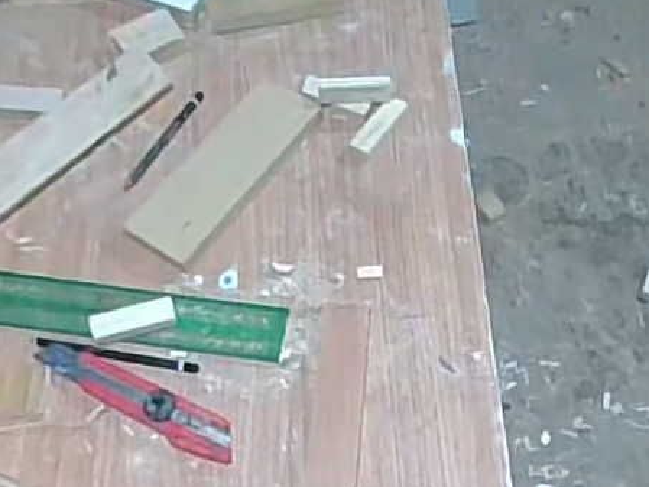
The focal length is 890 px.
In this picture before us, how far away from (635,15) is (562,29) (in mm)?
177

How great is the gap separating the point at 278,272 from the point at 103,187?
16.8 cm

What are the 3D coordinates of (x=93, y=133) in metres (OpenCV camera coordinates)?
(-0.194, -0.092, 0.765)

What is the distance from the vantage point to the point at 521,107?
174.6 cm

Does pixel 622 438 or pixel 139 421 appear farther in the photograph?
pixel 622 438

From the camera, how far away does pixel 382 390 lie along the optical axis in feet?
2.143

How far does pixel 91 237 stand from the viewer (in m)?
0.726

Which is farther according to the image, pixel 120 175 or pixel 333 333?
pixel 120 175

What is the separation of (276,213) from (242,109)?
0.113 m

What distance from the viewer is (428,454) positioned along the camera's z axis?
62.9cm

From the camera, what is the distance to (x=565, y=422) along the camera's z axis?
1.408 m

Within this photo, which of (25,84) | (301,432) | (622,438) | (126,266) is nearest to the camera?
(301,432)

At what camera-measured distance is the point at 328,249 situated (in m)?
0.718

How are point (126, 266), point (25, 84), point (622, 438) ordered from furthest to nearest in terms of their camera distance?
point (622, 438) > point (25, 84) > point (126, 266)

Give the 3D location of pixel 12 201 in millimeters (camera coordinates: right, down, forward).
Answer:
(-249, -33, 727)

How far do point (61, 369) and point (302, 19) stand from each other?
0.399 metres

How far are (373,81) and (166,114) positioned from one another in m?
0.183

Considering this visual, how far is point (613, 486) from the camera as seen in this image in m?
1.357

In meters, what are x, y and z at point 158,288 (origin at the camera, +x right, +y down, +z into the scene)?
(-0.129, 0.035, 0.699)

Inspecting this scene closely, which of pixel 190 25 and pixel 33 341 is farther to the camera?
pixel 190 25

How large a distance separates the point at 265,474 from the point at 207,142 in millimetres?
297

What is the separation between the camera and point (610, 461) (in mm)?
1381

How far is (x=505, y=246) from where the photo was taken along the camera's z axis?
1.557 m
